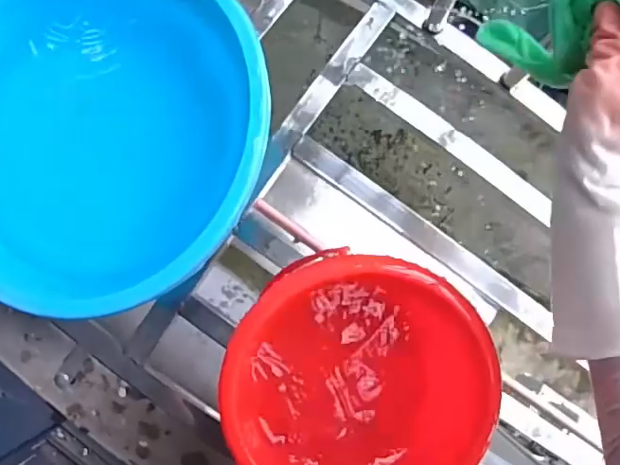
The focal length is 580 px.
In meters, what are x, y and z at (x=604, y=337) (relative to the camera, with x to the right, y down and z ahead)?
(0.173, 0.062, 0.308)

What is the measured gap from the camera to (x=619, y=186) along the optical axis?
0.985 feet

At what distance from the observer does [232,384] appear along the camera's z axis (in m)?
0.397

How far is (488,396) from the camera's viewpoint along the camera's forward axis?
1.313 ft

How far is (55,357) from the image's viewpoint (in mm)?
555

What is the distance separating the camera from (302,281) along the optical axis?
411 mm

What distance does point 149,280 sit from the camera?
46.2 cm

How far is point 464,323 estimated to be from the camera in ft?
1.363

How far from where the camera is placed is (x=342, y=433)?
47.1 centimetres

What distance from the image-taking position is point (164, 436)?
1.814ft
